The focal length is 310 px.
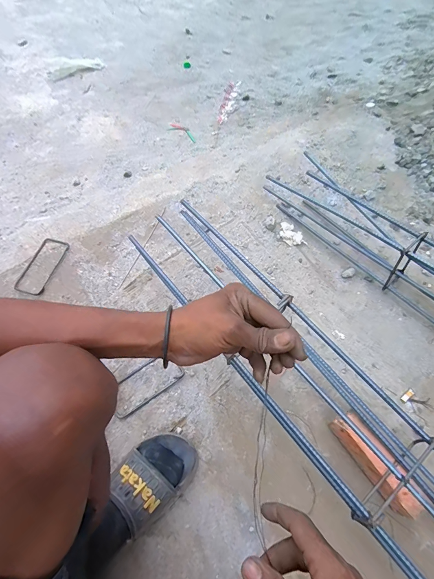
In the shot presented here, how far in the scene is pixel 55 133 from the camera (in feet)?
3.650

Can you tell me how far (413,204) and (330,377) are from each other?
1.892ft

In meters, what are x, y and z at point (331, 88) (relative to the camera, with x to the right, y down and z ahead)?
(0.431, -0.759, 1.174)

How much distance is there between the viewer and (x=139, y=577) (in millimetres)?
475

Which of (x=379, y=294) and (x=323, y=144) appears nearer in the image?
(x=379, y=294)

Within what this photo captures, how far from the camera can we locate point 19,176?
3.135 feet

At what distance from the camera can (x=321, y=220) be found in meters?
0.812

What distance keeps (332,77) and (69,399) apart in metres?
1.477

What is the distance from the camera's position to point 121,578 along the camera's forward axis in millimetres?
475

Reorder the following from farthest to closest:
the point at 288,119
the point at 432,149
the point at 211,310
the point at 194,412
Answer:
the point at 288,119 > the point at 432,149 > the point at 194,412 > the point at 211,310

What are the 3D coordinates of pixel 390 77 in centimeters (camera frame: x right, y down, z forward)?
(64.5, -78.5, 115.6)

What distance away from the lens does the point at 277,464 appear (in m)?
0.535

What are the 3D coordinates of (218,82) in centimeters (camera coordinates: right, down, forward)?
(0.4, -85.8, 128.8)

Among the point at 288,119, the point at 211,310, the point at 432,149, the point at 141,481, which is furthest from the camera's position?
the point at 288,119

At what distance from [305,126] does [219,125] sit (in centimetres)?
29.5

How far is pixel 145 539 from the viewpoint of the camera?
19.58 inches

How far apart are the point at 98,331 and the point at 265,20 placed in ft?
6.621

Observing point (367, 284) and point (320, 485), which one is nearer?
point (320, 485)

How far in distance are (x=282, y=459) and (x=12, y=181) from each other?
1.043 metres

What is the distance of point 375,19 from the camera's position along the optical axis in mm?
1557

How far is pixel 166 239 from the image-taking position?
0.787 m

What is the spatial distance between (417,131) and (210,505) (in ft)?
3.696

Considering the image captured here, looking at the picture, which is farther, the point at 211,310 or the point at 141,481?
the point at 141,481
